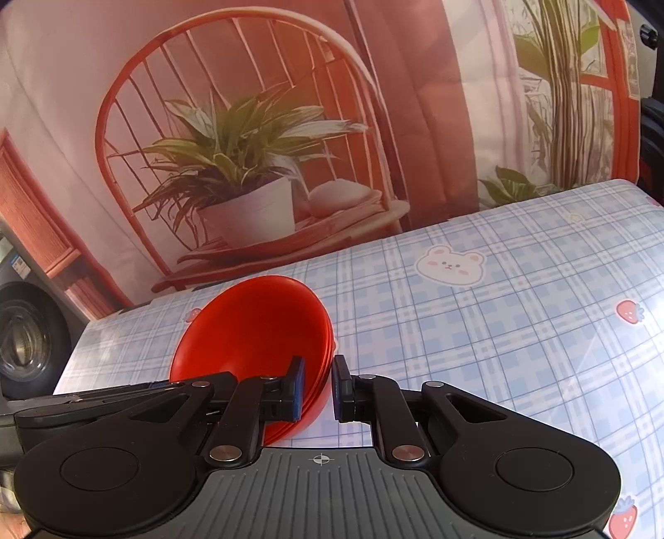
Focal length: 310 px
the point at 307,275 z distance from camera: 0.339 m
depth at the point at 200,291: 0.403 m
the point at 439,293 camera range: 0.251 m
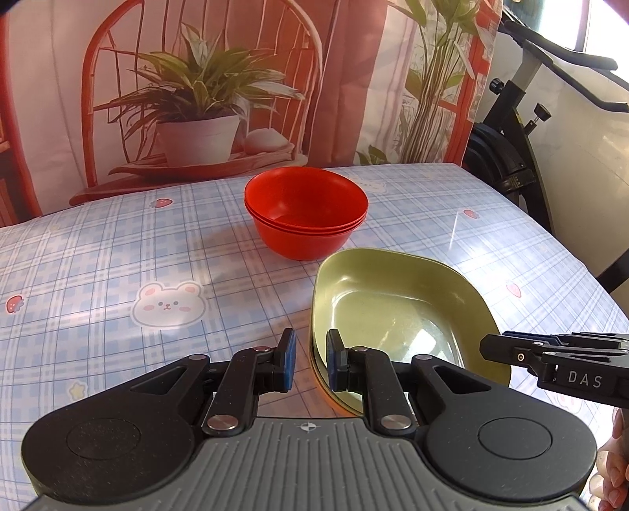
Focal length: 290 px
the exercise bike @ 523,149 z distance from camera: 0.644 m
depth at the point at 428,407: 0.072 m
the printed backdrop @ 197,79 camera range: 0.368 m
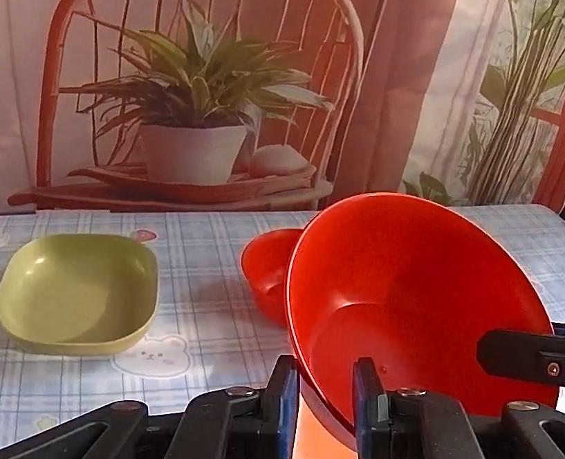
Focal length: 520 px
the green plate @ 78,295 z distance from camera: 0.463 m
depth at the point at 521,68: 0.730 m
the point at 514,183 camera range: 0.864 m
